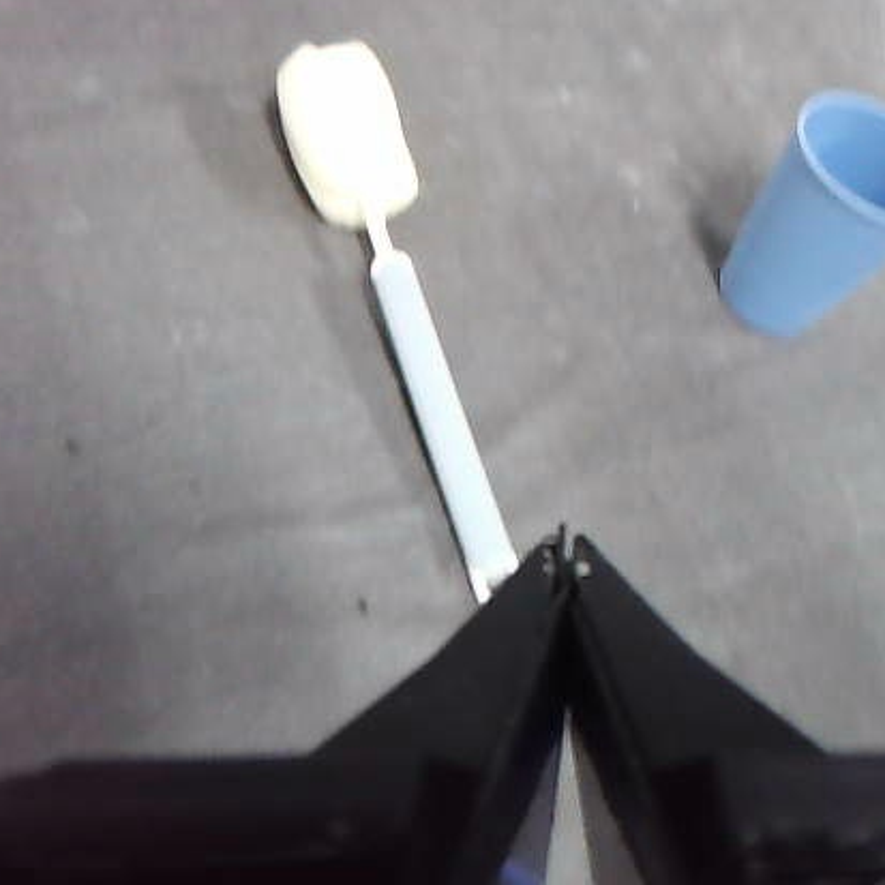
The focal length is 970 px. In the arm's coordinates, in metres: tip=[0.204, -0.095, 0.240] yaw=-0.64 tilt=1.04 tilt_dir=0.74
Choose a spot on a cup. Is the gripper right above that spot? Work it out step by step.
Cup: pixel (836, 213)
Where the gripper would land: below the image
Offset right in the image ≈ 0.168 m
Offset up in the image ≈ 0.256 m
Image right, in the arm's axes = (cos(yaw), sin(yaw)) = (cos(-0.64), sin(-0.64)) = (0.802, -0.597)
Image up, in the arm's axes = (-sin(yaw), cos(yaw)) = (0.597, 0.802)
Move = offset right × image right + offset up × image up = 0.168 × (0.802, -0.597) + 0.256 × (0.597, 0.802) = (0.288, 0.105) m
New position = tip + move = (0.204, -0.095) + (0.288, 0.105) = (0.492, 0.010) m
Distance to move = √(0.288² + 0.105²) = 0.307 m
Lined up (within 0.02 m)? 0.307 ≥ 0.02, so no
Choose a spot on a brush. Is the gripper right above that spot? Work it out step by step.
Brush: pixel (421, 358)
Where the gripper would land: below the image
Offset right in the image ≈ 0.004 m
Offset up in the image ≈ 0.196 m
Image right, in the arm's axes = (cos(yaw), sin(yaw)) = (cos(-0.64), sin(-0.64)) = (0.802, -0.597)
Image up, in the arm's axes = (-sin(yaw), cos(yaw)) = (0.597, 0.802)
Move = offset right × image right + offset up × image up = 0.004 × (0.802, -0.597) + 0.196 × (0.597, 0.802) = (0.120, 0.155) m
New position = tip + move = (0.204, -0.095) + (0.120, 0.155) = (0.324, 0.060) m
Distance to move = √(0.120² + 0.155²) = 0.196 m
Lined up (within 0.02 m)? 0.196 ≥ 0.02, so no
